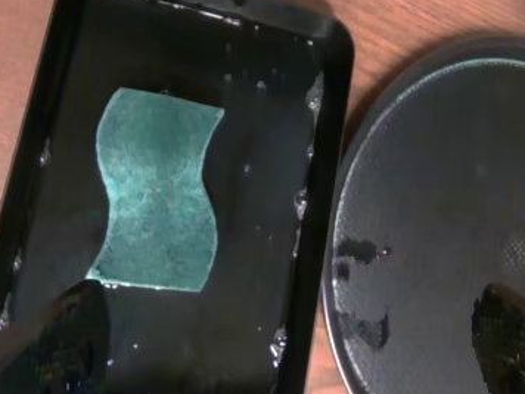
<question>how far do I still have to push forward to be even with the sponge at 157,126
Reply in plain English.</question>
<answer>In the pointing direction, the distance still to close between the jaws and the sponge at 157,126 is 19 centimeters.</answer>
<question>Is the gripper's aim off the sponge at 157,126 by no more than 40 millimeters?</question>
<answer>No.</answer>
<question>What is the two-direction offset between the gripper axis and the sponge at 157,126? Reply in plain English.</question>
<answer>To center the sponge at 157,126 on the tool axis, the gripper moves 8 centimeters to the left and 5 centimeters down.</answer>
